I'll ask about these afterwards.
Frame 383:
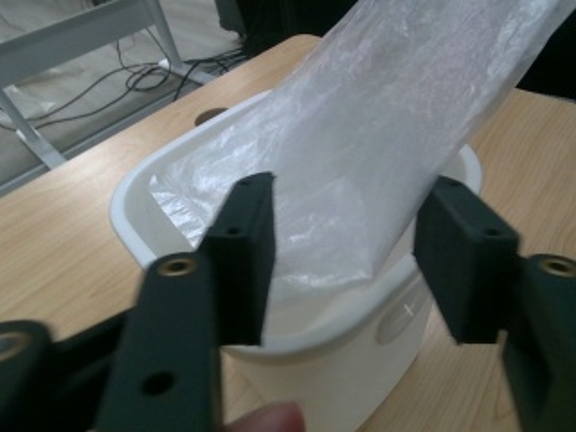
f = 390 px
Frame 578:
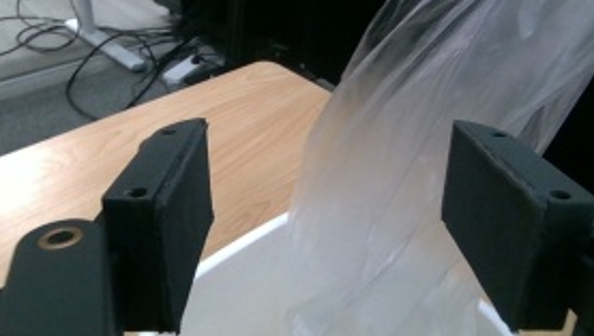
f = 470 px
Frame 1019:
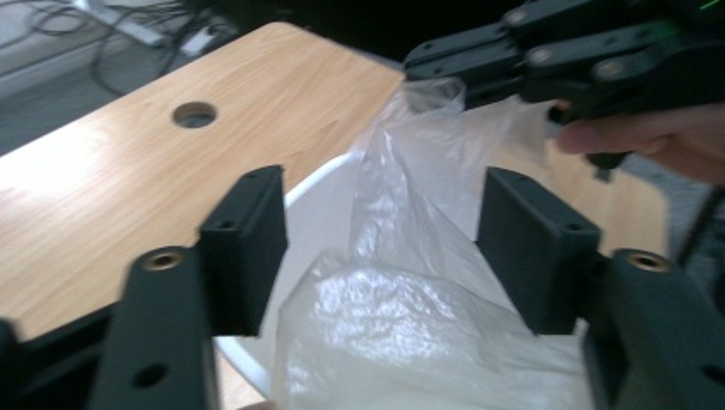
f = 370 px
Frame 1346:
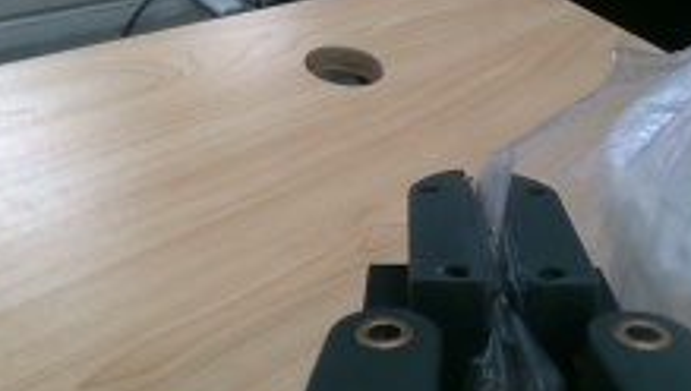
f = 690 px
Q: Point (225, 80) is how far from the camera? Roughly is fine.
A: 0.41 m
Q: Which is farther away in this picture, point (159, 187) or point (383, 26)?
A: Point (383, 26)
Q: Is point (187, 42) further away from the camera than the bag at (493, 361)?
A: Yes
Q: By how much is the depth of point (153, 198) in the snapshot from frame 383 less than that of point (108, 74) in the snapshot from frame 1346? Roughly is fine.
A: 0.22 m
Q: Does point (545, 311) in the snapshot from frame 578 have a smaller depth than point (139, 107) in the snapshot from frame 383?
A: Yes
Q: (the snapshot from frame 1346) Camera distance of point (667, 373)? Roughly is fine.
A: 0.06 m
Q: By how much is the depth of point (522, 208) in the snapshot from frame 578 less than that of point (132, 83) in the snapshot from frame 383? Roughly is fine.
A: 1.94 m
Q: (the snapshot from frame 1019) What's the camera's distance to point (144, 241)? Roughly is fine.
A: 0.32 m
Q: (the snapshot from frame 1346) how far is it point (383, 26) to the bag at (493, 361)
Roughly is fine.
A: 0.43 m
